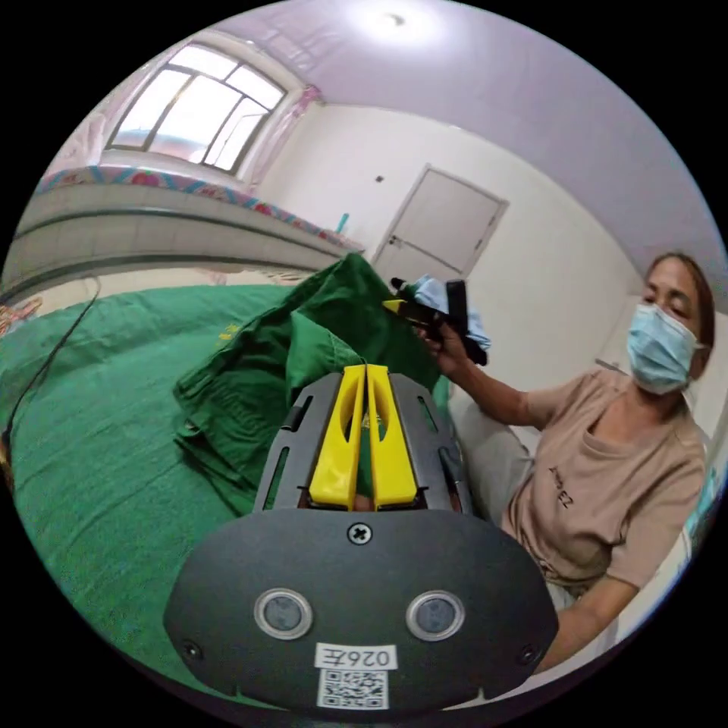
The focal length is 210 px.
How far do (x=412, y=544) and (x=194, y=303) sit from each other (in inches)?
21.76

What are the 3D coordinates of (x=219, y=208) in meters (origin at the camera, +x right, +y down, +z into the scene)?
(-0.791, -0.868, 0.775)

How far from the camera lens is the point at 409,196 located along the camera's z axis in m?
1.948

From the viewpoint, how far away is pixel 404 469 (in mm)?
69

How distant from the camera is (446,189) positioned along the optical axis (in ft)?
5.793

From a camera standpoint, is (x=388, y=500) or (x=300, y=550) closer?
(x=300, y=550)

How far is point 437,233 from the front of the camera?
6.602 feet

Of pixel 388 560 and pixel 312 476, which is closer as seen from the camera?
pixel 388 560

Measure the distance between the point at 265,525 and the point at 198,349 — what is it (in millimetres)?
371

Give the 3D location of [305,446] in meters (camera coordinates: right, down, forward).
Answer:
(-0.023, 0.028, 0.075)

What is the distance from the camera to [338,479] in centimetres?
6.6

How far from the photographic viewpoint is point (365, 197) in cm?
217.5

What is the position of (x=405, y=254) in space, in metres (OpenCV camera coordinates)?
(0.444, -1.354, 2.239)

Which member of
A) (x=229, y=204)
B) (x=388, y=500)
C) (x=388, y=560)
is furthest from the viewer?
(x=229, y=204)

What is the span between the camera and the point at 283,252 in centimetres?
143.8

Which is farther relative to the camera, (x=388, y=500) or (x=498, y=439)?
(x=498, y=439)

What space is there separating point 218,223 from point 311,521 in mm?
1414

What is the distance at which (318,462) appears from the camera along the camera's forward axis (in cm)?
7.2

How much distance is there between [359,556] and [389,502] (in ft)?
0.075

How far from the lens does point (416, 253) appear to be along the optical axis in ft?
7.172

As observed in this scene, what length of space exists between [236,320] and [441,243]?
2.363 meters

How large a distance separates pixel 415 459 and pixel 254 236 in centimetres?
157.5

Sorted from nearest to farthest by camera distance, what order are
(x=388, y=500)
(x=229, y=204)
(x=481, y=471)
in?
1. (x=388, y=500)
2. (x=481, y=471)
3. (x=229, y=204)
